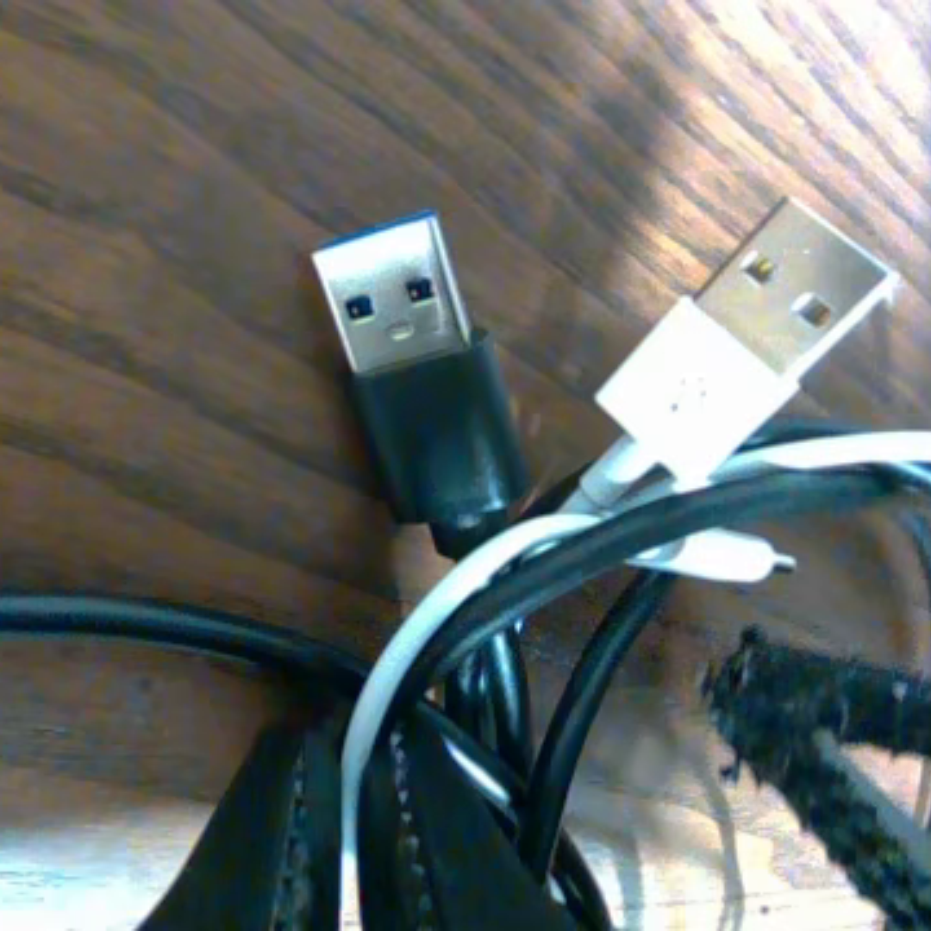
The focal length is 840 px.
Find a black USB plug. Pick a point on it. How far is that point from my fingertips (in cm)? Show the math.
Where the fingertips would meet: at (333, 763), depth ≈ 9.5 cm
Black USB plug: at (428, 386), depth ≈ 8.4 cm
Forward = object depth - fingertip depth = 8.4 - 9.5 = -1.1 cm
Right of the fingertips ≈ 1.0 cm
Down from the fingertips ≈ -4.2 cm
Straight-line distance = sqrt(forward^2 + right^2 + down^2) = sqrt((-1.1)^2 + 1.0^2 + (-4.2)^2) = 4.5 cm
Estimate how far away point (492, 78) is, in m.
0.087
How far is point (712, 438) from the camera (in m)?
0.087
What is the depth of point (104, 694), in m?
0.084
